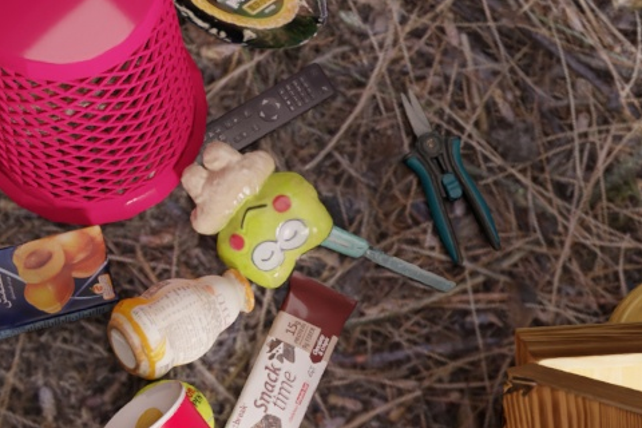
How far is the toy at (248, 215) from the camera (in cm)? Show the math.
Endpoints: (206, 144), (313, 248)
Actual size ≈ 11.3 cm
Apparent size = √((313 - 206)² + (248 - 144)²) = 149 px
Focal length ≈ 1230 px
Depth = focal length · actual size / apparent size = 1230 · 11.3 / 149 = 93.3 cm
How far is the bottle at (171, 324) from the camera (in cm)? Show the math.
Endpoints: (114, 354), (252, 287)
Actual size ≈ 11.4 cm
Apparent size = √((252 - 114)² + (354 - 287)²) = 153 px
Depth = focal length · actual size / apparent size = 1230 · 11.4 / 153 = 91.6 cm
